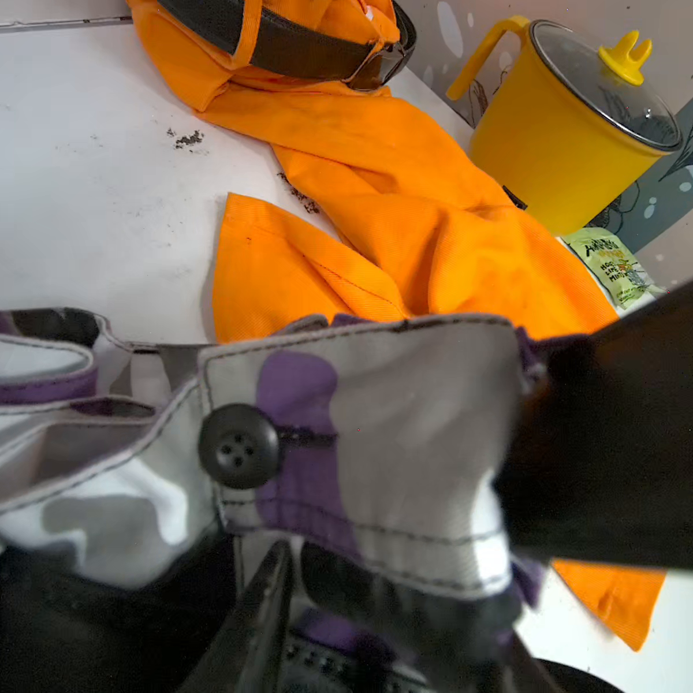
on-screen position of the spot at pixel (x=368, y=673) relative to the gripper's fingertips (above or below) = Below.
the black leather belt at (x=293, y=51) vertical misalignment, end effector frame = Up: 0.137 m.
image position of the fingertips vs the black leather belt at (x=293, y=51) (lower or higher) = Lower.
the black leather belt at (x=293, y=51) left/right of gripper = Left.
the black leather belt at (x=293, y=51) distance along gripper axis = 0.292 m.
